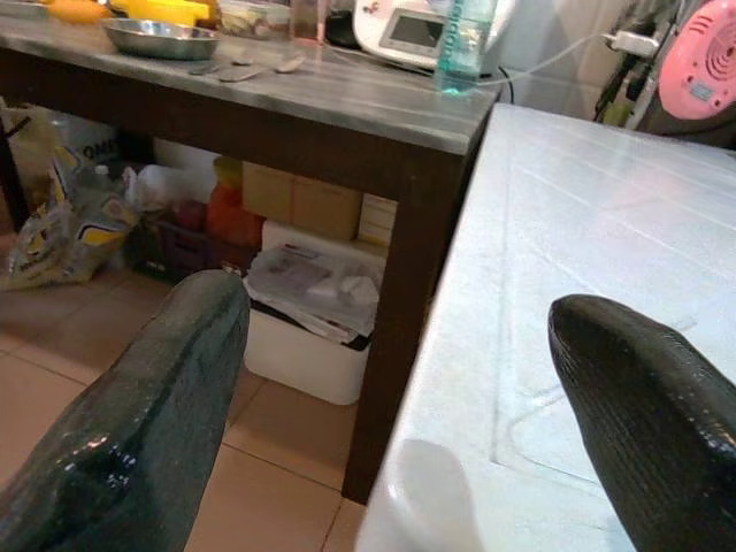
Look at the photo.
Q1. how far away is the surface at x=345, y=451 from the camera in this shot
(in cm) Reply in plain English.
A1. About 97.3 centimeters from the camera.

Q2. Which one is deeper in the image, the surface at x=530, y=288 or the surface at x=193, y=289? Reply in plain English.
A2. That's the surface at x=530, y=288.

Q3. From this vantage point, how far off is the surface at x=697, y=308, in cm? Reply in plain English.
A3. It's about 24.5 centimeters away.

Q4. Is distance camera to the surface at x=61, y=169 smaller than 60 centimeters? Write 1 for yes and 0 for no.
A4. 0

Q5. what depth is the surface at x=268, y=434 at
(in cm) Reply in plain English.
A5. 98.3 centimeters.

